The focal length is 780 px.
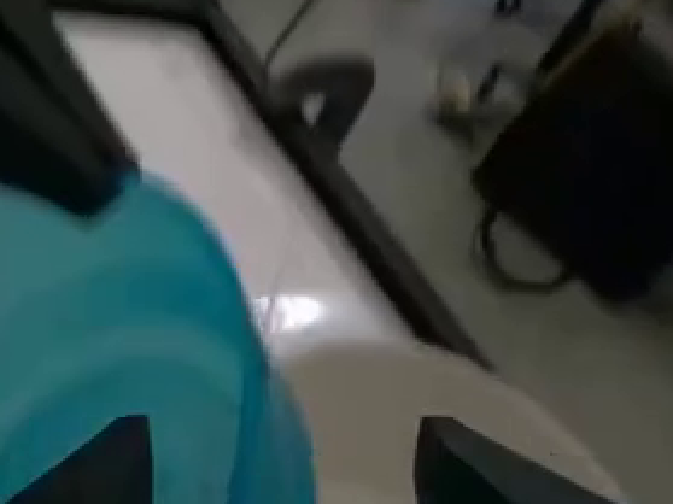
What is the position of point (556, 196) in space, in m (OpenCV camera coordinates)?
(0.559, -0.140, 2.186)

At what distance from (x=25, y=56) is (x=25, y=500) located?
0.081 meters

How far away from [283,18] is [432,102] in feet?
1.937

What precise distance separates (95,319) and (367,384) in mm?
184

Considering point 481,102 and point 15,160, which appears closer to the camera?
point 15,160

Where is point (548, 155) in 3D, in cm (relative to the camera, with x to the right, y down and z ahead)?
(53.5, -24.5, 217.3)

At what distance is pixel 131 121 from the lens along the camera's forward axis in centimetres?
43.1

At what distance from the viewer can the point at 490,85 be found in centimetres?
311.1

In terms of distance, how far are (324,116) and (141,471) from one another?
0.472m

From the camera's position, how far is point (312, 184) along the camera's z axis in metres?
0.473

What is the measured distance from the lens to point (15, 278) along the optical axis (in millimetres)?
132

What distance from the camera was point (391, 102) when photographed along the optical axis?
266.5cm

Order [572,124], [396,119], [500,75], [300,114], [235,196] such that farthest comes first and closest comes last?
1. [500,75]
2. [396,119]
3. [572,124]
4. [300,114]
5. [235,196]

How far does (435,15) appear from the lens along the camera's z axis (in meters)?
3.444

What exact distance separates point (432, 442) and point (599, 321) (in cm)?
236.9

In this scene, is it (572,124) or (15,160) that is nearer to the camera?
(15,160)

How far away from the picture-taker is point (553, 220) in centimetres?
221.0

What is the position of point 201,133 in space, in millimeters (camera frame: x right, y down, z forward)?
(-80, -69, 456)

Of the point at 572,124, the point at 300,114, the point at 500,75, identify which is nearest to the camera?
the point at 300,114

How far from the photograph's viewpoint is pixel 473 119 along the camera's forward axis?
284.5 centimetres

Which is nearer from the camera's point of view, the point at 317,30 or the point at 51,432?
the point at 51,432

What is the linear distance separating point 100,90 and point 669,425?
2.049m

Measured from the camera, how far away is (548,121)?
215.4 cm
